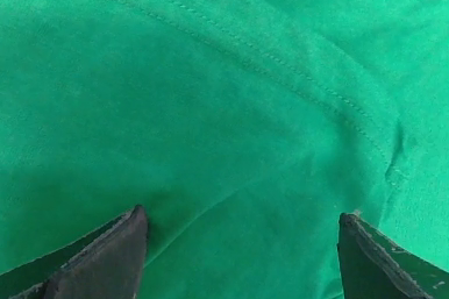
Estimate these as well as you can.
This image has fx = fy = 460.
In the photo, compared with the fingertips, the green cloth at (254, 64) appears higher.
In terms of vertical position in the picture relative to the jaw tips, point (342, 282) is further down.
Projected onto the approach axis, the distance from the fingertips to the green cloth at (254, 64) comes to 4 cm.
